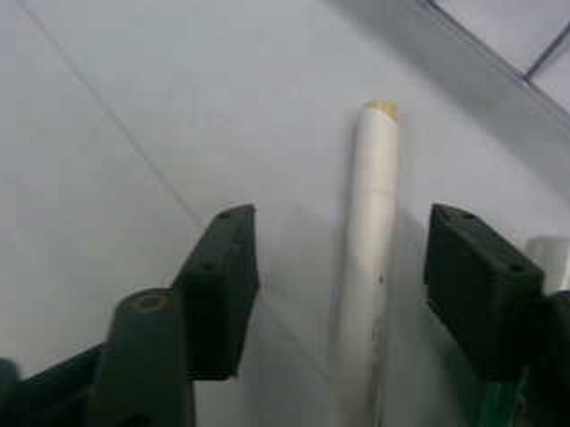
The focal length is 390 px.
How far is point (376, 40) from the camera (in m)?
0.129
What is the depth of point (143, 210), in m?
0.122
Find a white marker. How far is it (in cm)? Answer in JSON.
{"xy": [374, 164], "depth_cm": 11.3}
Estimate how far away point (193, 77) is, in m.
0.131
